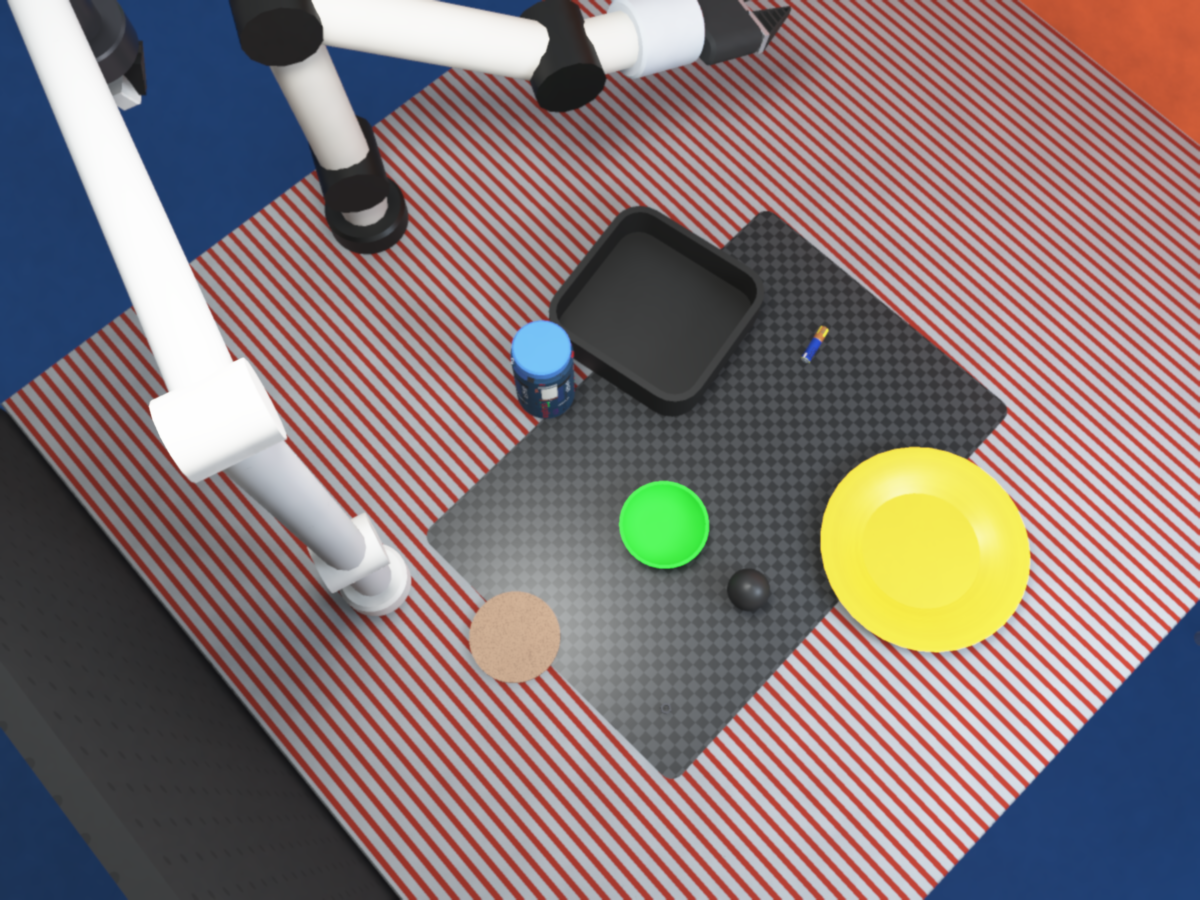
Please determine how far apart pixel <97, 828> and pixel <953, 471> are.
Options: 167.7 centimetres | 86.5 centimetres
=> 86.5 centimetres
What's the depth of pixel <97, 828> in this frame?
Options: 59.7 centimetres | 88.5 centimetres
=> 59.7 centimetres
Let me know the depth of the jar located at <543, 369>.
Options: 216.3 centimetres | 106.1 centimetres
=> 106.1 centimetres
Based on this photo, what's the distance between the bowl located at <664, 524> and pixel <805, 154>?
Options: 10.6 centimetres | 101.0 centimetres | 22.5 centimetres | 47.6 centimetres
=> 47.6 centimetres
